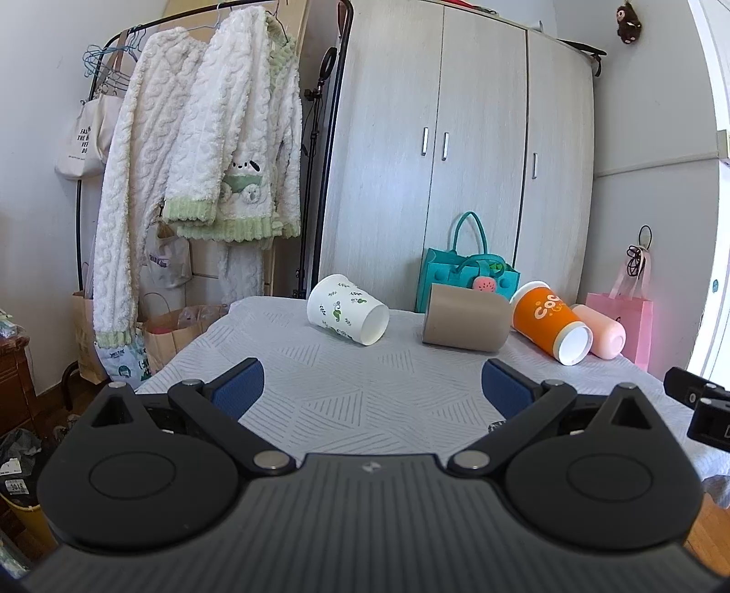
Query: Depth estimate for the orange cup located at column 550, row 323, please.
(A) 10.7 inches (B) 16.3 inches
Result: B
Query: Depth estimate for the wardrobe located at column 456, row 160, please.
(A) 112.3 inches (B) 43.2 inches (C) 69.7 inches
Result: B
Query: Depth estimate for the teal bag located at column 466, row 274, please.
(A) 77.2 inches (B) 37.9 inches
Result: B
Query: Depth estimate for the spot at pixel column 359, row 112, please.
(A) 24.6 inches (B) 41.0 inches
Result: B
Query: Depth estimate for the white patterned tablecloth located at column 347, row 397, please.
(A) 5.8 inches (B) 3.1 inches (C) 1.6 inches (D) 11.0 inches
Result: D
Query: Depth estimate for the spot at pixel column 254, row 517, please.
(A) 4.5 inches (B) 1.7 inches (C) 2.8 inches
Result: B
